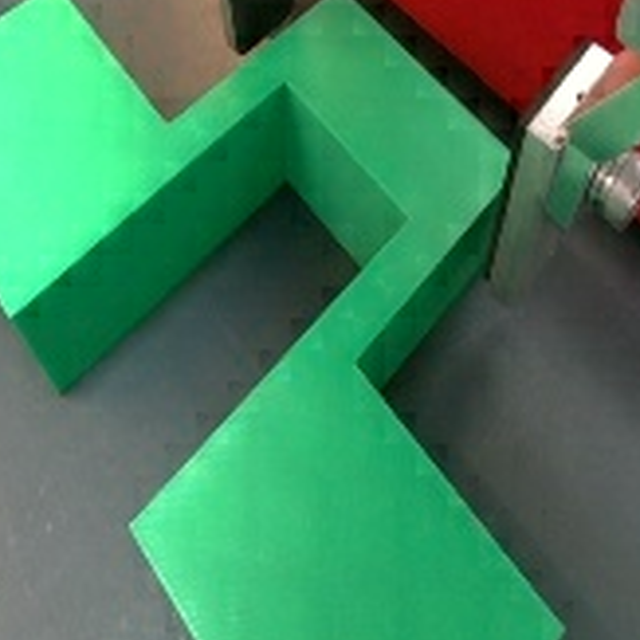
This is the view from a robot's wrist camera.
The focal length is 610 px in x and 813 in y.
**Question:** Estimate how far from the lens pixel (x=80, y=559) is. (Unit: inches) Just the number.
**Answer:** 5.3

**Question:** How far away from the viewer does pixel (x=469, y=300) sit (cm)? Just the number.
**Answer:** 15.9

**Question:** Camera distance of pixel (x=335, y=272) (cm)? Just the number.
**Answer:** 16.1

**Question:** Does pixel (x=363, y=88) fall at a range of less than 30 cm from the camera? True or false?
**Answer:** true

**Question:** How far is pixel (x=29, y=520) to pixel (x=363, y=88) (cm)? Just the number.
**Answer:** 10.5

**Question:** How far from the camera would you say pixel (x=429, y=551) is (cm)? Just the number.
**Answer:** 10.7

